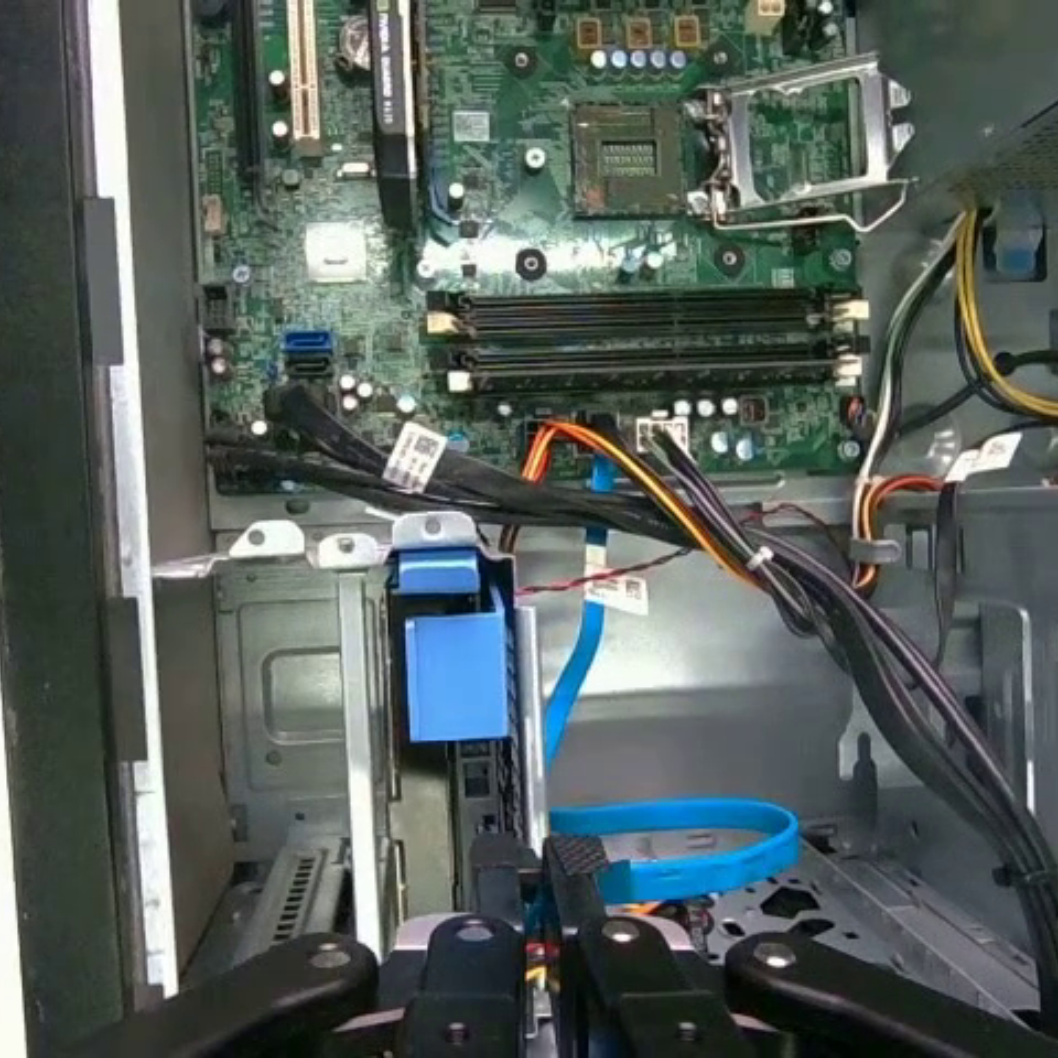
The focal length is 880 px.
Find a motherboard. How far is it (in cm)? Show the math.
Pixel: (459, 232)
Endpoints: (199, 236), (854, 236)
Span in pixels = 854 − 199 = 655 px
Actual span ≈ 24.4 cm
Depth = focal length × actual span ÷ span in pixels = 880 × 24.4 ÷ 655 = 32.8 cm
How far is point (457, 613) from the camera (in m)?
0.186
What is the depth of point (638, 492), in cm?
28.6
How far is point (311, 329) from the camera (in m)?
0.312
